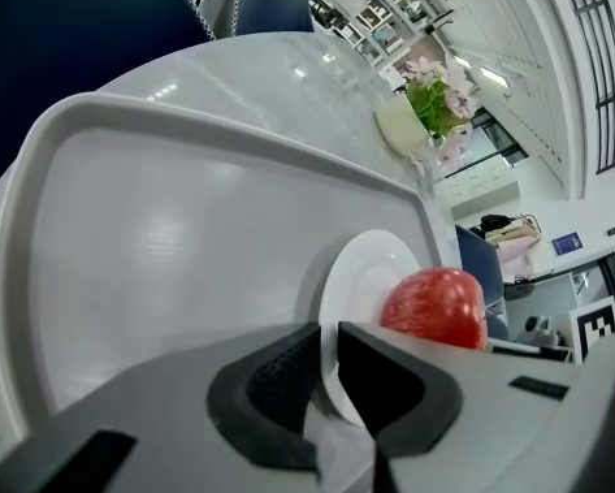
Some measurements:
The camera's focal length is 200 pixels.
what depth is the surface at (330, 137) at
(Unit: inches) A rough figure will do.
approximately 9 inches
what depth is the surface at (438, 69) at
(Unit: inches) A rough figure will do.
approximately 9 inches
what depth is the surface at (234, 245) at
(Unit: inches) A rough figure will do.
approximately 4 inches
